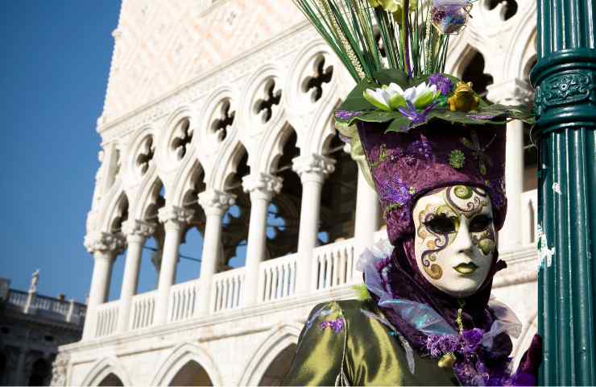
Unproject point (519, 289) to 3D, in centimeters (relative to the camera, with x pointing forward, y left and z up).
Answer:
(714, -182, -79)

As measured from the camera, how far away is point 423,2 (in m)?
2.74

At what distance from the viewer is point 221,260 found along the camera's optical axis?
14938mm

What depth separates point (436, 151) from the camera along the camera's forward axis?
2309mm

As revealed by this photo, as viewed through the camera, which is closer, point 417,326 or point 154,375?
point 417,326

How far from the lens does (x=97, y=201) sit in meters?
13.8

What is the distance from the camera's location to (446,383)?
7.06 feet

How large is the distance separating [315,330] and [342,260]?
6978mm

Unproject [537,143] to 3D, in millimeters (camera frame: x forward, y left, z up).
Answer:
(2125, -588, 124)

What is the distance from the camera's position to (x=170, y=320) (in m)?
11.2

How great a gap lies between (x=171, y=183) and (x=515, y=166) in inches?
223

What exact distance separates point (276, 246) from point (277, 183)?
4.62 m

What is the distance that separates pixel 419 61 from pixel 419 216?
1.68ft

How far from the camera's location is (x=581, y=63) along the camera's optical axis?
2.04 m

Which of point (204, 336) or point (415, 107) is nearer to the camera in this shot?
point (415, 107)

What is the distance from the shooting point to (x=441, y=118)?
7.38 ft

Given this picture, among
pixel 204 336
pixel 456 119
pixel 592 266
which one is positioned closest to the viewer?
pixel 592 266

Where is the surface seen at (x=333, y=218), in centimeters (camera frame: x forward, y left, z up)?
(1427, -58, -41)

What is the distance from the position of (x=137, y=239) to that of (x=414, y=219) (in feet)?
35.0

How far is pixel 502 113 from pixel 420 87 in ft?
0.75

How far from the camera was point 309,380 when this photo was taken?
2084mm

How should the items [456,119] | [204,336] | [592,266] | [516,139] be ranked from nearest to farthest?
[592,266] < [456,119] < [516,139] < [204,336]

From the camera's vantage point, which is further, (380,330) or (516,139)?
(516,139)
